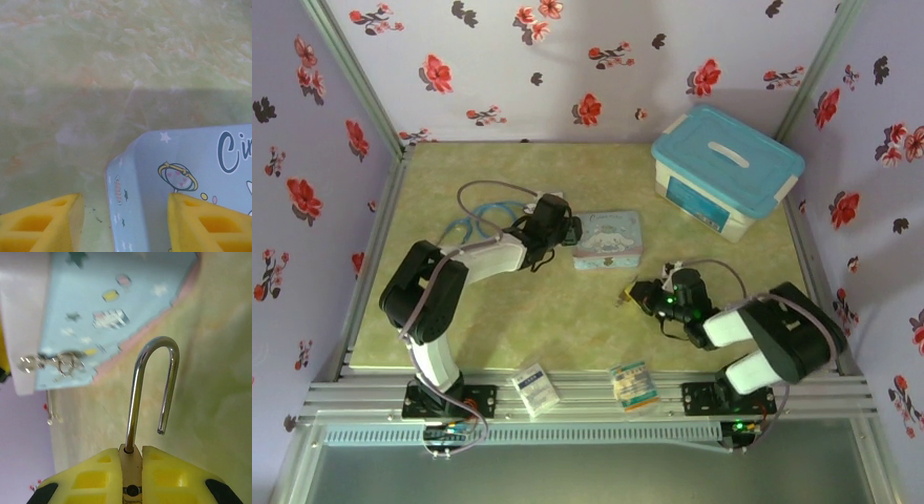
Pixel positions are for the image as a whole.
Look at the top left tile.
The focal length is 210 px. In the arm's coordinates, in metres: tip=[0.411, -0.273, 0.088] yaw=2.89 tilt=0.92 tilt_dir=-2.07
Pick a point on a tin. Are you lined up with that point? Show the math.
Tin: at (133, 173)
Where the gripper would land if lowered vertically: (96, 196)
Gap right in the image ~ 0.004 m
Gap up in the image ~ 0.008 m
Image right, in the arm's axes = (cos(yaw), sin(yaw)) = (cos(2.89), sin(2.89)) = (-0.969, 0.249)
Image up, in the arm's axes = (-sin(yaw), cos(yaw)) = (-0.249, -0.969)
Move = gap right * image right + gap up * image up = 0.004 * (-0.969, 0.249) + 0.008 * (-0.249, -0.969) = (-0.006, -0.007) m
New position = tip + move = (0.411, -0.273) + (-0.006, -0.007) = (0.405, -0.280) m
Distance to move = sqrt((-0.006)**2 + (-0.007)**2) = 0.009 m
Lined up (within 0.02 m)? 0.009 < 0.02, so yes
